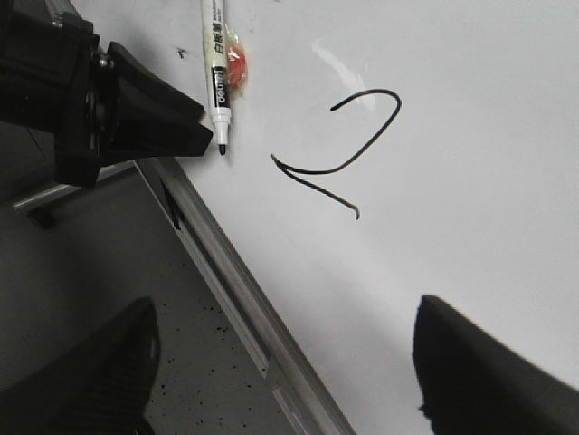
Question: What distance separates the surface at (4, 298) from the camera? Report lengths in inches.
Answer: Approximately 45.8 inches

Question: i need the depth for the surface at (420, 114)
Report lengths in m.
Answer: Approximately 0.249 meters

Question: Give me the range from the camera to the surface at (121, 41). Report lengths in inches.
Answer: Approximately 15.6 inches

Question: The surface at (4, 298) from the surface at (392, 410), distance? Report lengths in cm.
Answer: Approximately 122.4 centimeters

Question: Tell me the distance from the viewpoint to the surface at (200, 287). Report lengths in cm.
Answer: Approximately 121.7 centimeters

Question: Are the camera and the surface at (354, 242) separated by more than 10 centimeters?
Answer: Yes

